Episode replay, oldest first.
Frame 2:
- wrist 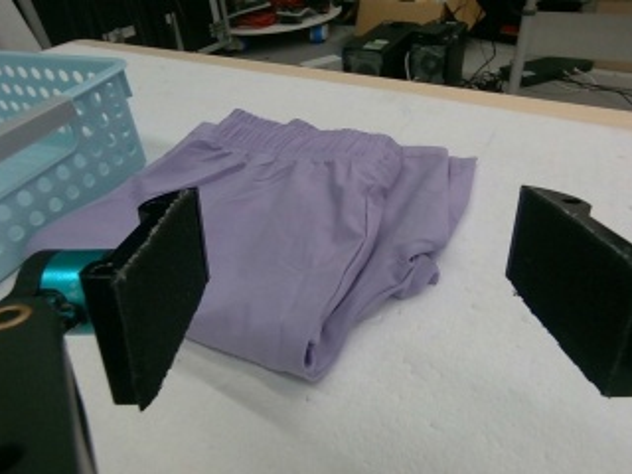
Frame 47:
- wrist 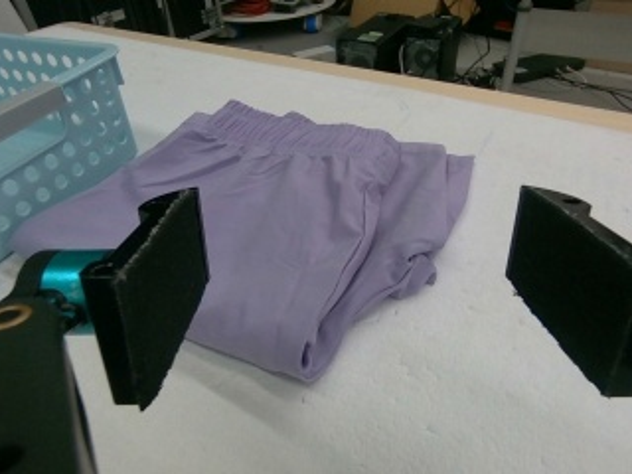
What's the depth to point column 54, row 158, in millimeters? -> Approx. 273 millimetres
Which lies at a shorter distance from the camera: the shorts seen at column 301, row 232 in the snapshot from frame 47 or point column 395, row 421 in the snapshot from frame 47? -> Point column 395, row 421 in the snapshot from frame 47
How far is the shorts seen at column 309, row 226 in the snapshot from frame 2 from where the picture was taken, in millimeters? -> Approx. 244 millimetres
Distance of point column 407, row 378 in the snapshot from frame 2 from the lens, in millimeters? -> Approx. 190 millimetres
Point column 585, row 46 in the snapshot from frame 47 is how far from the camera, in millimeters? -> Approx. 1464 millimetres
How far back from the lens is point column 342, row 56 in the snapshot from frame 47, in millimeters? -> Approx. 1582 millimetres
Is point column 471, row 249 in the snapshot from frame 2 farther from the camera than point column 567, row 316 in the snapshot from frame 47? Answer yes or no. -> Yes
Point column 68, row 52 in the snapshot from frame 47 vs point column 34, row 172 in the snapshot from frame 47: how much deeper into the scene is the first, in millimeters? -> Approx. 53 millimetres
